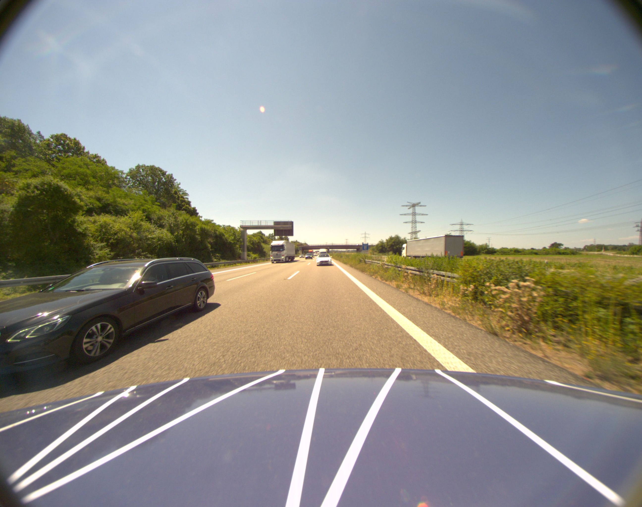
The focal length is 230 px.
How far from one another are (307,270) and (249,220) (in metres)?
28.1

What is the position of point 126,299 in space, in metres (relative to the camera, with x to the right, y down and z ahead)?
(-3.44, 0.77, 3.97)

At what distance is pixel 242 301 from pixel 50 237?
16357 mm

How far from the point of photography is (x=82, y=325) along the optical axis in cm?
327

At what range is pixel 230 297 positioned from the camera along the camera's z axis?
29.3 ft

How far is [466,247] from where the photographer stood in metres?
28.0

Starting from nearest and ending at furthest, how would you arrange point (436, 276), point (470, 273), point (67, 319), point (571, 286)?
point (67, 319), point (571, 286), point (470, 273), point (436, 276)

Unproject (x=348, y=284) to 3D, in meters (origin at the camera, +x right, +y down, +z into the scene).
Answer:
(1.33, 1.45, 11.66)

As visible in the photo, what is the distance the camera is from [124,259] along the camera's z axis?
19.5 meters

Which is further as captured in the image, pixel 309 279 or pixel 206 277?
pixel 309 279

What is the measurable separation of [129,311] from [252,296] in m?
5.02

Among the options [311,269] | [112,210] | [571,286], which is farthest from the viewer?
[112,210]

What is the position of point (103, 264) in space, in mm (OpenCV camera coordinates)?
(-17040, 684, 17545)

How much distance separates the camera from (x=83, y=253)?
54.5ft

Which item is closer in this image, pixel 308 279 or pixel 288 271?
pixel 308 279

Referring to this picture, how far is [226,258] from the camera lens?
37.5m

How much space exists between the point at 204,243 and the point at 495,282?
35164mm

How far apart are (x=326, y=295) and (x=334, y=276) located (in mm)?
7017

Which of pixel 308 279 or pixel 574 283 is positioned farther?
pixel 308 279

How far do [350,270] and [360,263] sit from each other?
5.64 m

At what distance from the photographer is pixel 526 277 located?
16.0ft

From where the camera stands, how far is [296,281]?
13.0 m

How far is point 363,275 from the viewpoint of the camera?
15.3 meters
